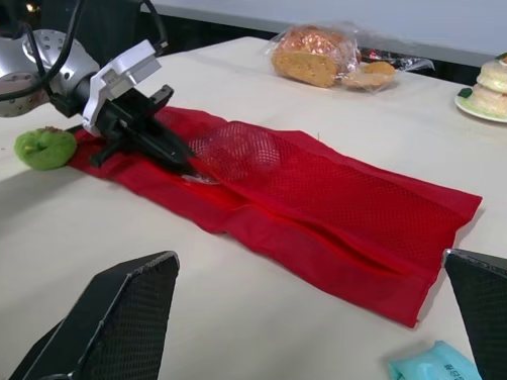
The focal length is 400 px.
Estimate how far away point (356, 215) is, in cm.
33.9
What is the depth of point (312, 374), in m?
0.231
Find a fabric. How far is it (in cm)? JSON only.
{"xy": [365, 231], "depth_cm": 32.5}
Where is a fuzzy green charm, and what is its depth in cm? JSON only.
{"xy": [46, 149], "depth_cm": 40.9}
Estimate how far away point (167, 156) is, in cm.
38.9
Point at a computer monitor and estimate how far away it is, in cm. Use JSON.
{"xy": [111, 334], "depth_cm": 6.5}
